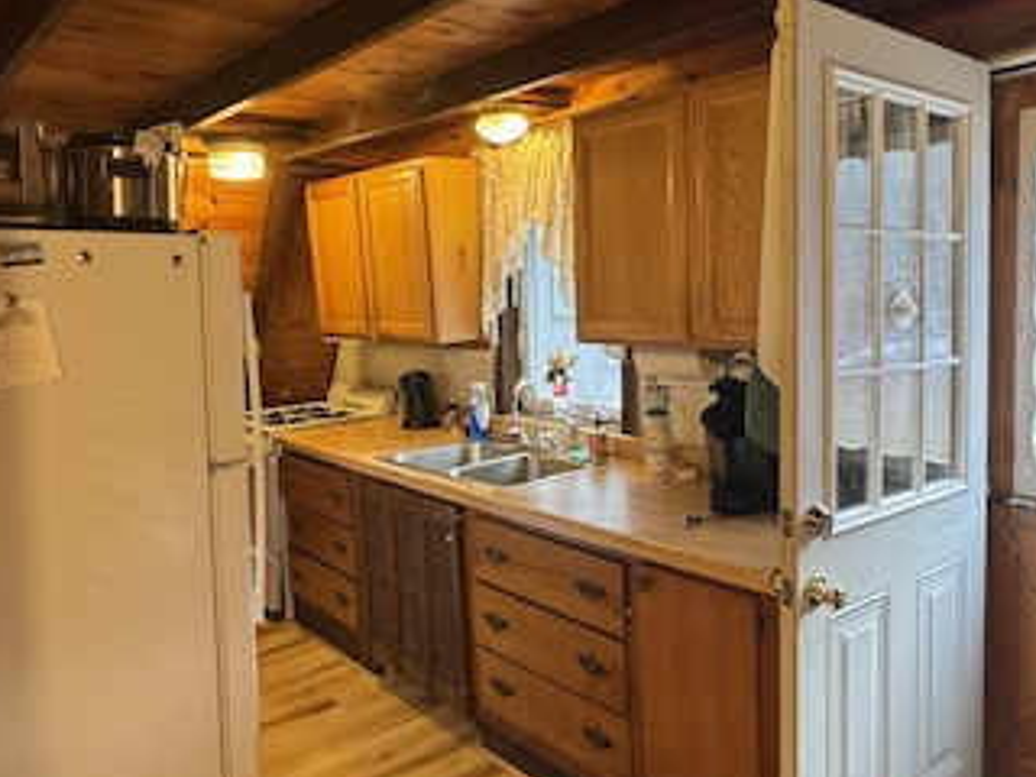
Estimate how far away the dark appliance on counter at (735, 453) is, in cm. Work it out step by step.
Opposite edges: (735, 375), (743, 516)
Real span ~ 39.0 cm
Span in the image = sqrt((743 - 735)**2 + (516 - 375)**2) = 141 px
Focal length ~ 830 px
Depth = focal length * real span / span in the image = 830 * 39.0 / 141 = 229.6 cm
